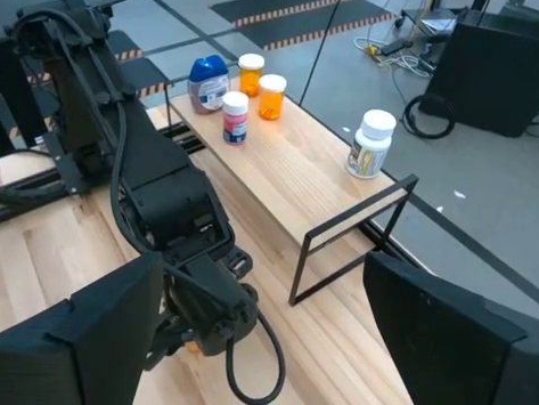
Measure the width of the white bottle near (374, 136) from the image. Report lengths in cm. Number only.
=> 4.7
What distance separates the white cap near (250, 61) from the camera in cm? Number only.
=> 67.2
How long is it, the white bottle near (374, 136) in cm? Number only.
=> 9.9
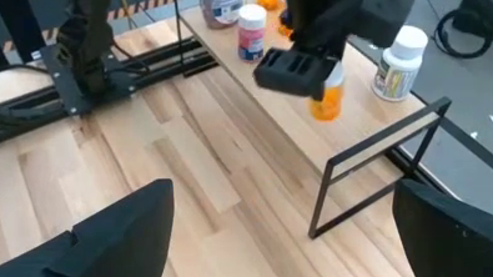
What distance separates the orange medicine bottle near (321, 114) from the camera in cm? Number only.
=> 51.0
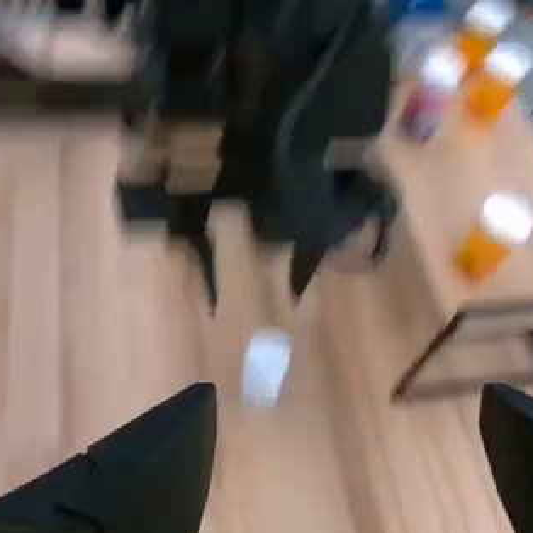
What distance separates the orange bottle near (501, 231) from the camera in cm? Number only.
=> 43.5
